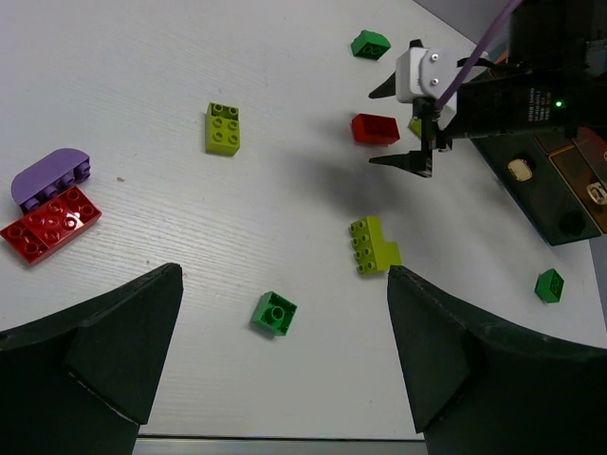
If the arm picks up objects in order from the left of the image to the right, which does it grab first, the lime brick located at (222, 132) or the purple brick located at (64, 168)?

The purple brick.

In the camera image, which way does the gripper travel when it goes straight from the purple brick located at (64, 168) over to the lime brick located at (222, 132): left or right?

Right.

